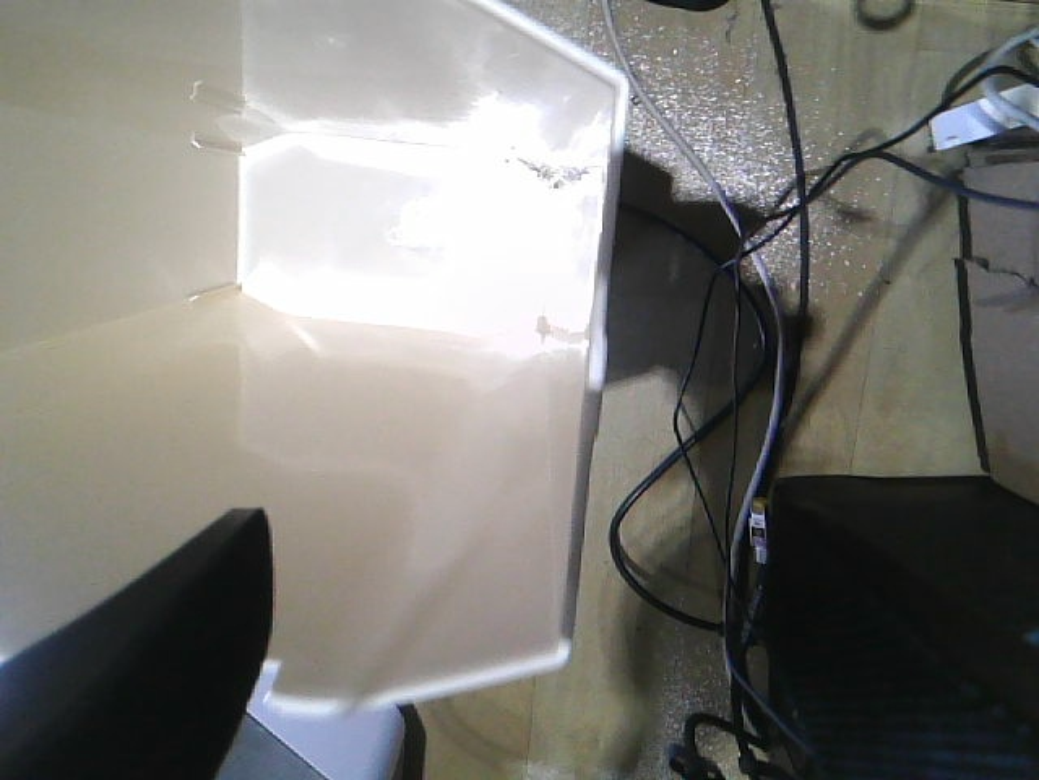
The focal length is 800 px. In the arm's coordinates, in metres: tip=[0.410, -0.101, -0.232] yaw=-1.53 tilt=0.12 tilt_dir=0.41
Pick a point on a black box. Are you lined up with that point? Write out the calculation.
Black box: at (909, 634)
Where the gripper would land: (541, 225)
Offset right in the picture ≈ 0.041 m
Offset up in the picture ≈ 0.012 m (measured in the arm's xy plane; from this camera angle, the point appears below the landing spot)
Picture right, in the arm's axes = (cos(yaw), sin(yaw)) = (cos(-1.53), sin(-1.53)) = (0.041, -0.999)
Picture up, in the arm's axes = (-sin(yaw), cos(yaw)) = (0.999, 0.041)
Move = offset right × picture right + offset up × picture up = 0.041 × (0.041, -0.999) + 0.012 × (0.999, 0.041) = (0.014, -0.040) m
New position = tip + move = (0.410, -0.101) + (0.014, -0.040) = (0.424, -0.141) m
Length of the move = √(0.014² + (-0.040)²) = 0.042 m
Lined up (within 0.02 m)? 0.042 ≥ 0.02, so no
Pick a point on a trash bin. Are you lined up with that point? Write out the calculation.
Trash bin: at (406, 407)
Where the gripper would land: (541, 225)
Offset right in the picture ≈ -0.076 m
Offset up in the picture ≈ -0.090 m
Picture right, in the arm's axes = (cos(yaw), sin(yaw)) = (cos(-1.53), sin(-1.53)) = (0.041, -0.999)
Picture up, in the arm's axes = (-sin(yaw), cos(yaw)) = (0.999, 0.041)
Move = offset right × picture right + offset up × picture up = -0.076 × (0.041, -0.999) + (-0.090) × (0.999, 0.041) = (-0.093, 0.072) m
New position = tip + move = (0.410, -0.101) + (-0.093, 0.072) = (0.317, -0.029) m
Length of the move = √((-0.093)² + 0.072²) = 0.118 m
Lined up (within 0.02 m)? 0.118 ≥ 0.02, so no
